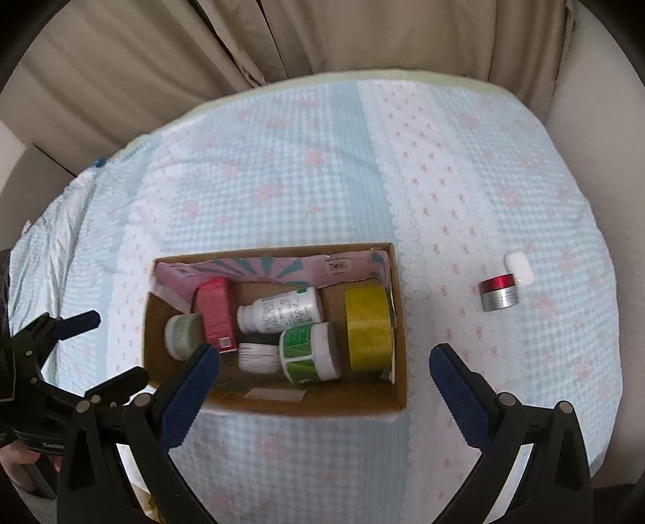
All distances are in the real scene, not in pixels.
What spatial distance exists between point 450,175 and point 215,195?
0.42 m

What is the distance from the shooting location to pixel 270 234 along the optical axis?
37.1 centimetres

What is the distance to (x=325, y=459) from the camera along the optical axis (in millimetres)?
259

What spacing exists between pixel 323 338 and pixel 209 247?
256mm

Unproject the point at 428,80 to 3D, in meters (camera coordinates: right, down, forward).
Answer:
(0.271, -0.494, 0.448)

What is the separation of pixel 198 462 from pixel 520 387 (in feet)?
1.66

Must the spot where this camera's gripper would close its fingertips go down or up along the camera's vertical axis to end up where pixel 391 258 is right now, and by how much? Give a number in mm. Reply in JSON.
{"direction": "up", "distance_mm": 50}

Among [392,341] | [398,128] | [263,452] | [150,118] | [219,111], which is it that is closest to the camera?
[392,341]

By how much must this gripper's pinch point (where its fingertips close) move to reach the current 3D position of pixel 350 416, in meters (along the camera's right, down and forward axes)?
(0.023, 0.093, 0.065)

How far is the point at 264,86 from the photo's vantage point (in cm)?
52.9

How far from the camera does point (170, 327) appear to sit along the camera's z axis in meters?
0.28

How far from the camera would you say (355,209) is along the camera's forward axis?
0.36 metres

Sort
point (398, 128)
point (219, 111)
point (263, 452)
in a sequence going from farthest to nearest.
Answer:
1. point (219, 111)
2. point (398, 128)
3. point (263, 452)

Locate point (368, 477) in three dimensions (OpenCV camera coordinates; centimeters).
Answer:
(6.0, 27.2, 24.1)

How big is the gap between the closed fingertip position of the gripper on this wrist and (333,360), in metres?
0.13

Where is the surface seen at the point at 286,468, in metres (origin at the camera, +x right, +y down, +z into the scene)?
(-0.051, 0.272, 0.260)

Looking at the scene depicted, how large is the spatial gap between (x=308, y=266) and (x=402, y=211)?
0.17 meters

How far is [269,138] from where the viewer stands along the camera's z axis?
0.44 meters

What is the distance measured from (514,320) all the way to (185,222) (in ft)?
1.89

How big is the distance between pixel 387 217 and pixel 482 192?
181 mm

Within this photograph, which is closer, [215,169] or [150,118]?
[215,169]

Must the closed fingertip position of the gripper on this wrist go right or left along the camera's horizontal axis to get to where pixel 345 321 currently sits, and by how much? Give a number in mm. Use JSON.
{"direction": "right", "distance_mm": 27}

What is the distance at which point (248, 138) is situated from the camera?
455 mm

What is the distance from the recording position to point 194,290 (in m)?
0.34

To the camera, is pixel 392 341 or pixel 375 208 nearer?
pixel 392 341

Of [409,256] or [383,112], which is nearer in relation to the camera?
[409,256]

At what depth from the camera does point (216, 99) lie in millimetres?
614
